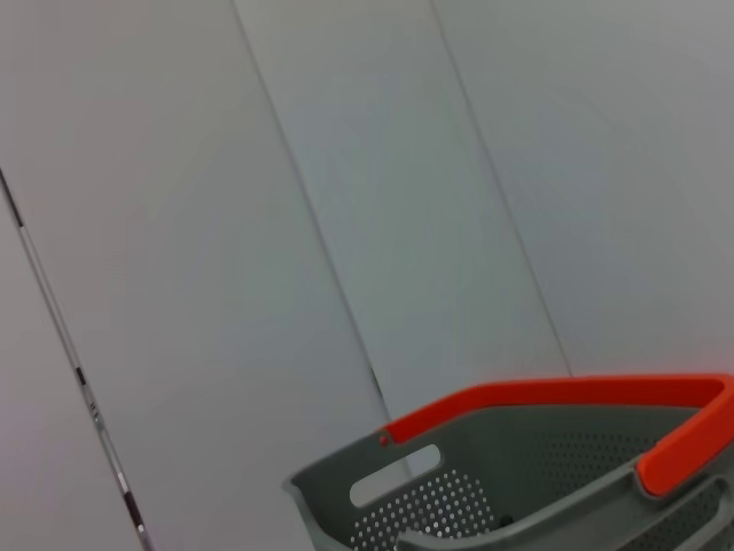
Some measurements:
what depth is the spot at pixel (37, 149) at 84.1cm
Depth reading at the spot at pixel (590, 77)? 53.5cm
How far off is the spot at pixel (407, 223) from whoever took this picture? 79.6cm
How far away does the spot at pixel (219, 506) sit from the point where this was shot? 87.4cm
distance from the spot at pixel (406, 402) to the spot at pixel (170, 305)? 32.9cm
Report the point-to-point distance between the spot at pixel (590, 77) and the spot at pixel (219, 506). 66.0cm
